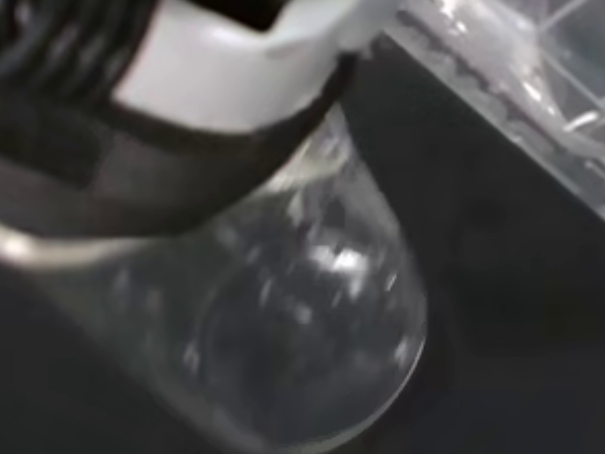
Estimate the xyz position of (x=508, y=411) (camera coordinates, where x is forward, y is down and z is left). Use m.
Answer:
(0.276, 0.041, -0.046)

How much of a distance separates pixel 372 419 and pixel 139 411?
0.197 ft

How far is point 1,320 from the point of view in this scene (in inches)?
13.38

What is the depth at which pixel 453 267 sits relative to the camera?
300 millimetres

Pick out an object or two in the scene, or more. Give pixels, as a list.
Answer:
- standing beaker [277,329]

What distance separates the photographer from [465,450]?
0.902ft

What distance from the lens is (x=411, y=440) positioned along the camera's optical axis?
0.281m

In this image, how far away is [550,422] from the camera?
0.890 feet

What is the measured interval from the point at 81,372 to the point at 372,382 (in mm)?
78

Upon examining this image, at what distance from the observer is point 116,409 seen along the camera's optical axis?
1.026 feet

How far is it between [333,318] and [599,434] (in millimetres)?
66

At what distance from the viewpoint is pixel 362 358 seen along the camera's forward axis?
29.4 cm

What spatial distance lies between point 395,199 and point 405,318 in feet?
0.116

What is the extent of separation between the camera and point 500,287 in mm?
292

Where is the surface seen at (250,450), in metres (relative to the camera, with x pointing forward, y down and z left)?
(0.294, 0.052, 0.012)
